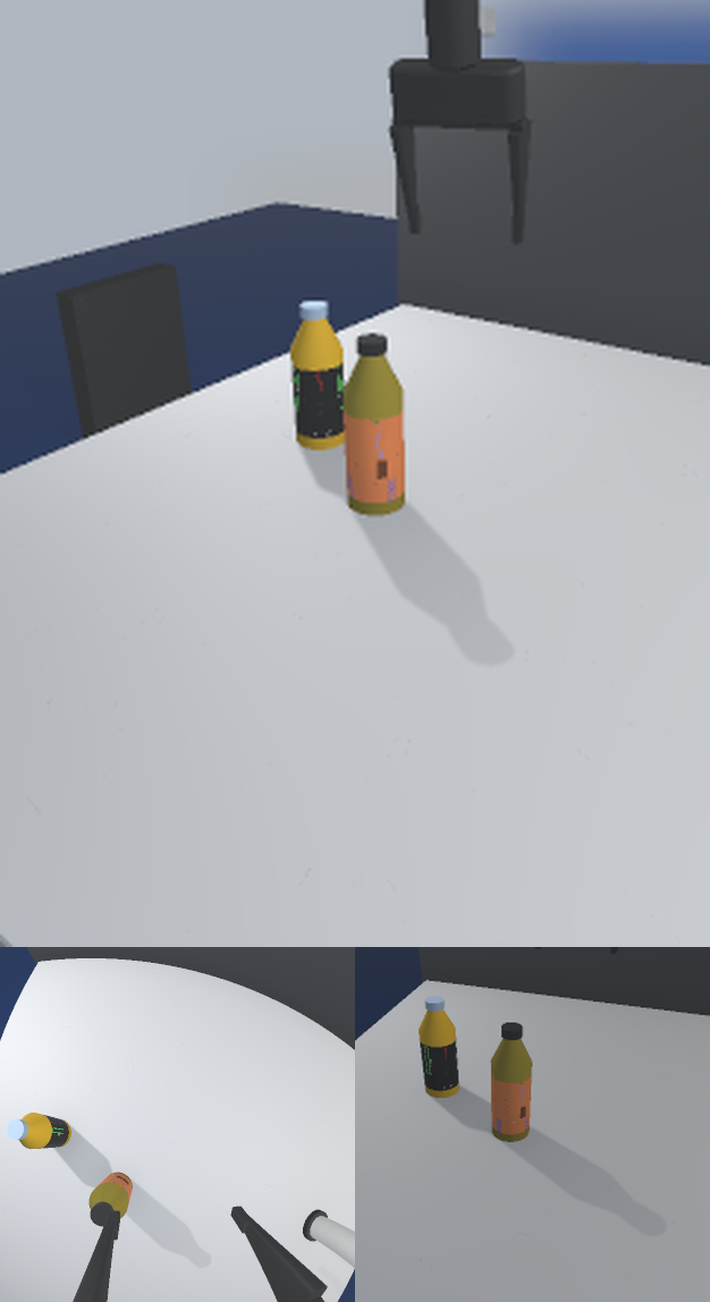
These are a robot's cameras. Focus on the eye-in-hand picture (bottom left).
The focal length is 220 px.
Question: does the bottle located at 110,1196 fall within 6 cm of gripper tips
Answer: No.

